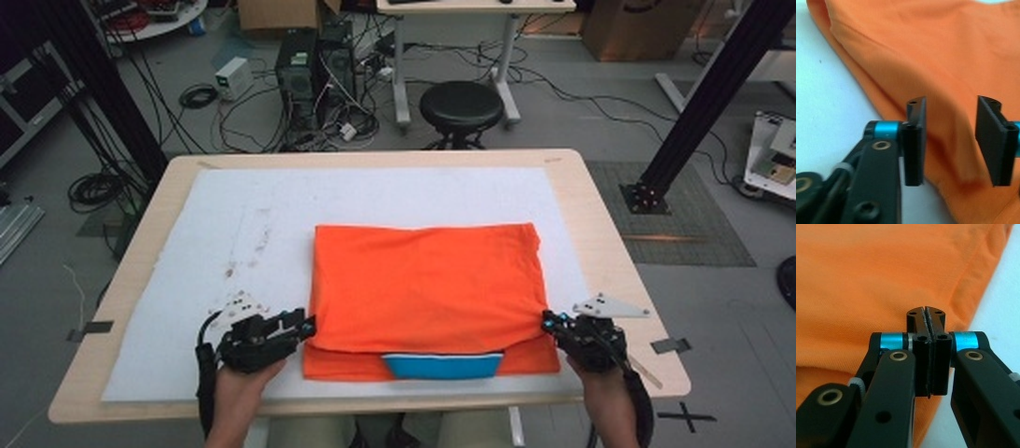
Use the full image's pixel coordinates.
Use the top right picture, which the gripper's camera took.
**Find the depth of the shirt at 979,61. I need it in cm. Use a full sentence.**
In this image, the depth of the shirt at 979,61 is roughly 22.7 centimeters.

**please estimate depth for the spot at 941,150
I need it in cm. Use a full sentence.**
In this image, the depth of the spot at 941,150 is roughly 13.2 centimeters.

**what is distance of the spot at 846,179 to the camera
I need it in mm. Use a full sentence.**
The estimated depth of the spot at 846,179 from the camera is 67 millimeters.

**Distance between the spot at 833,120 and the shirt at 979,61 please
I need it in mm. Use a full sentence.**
The spot at 833,120 and the shirt at 979,61 are 169 millimeters apart.

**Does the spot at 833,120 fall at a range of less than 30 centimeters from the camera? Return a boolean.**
true

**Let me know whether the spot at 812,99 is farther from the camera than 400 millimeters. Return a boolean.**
false

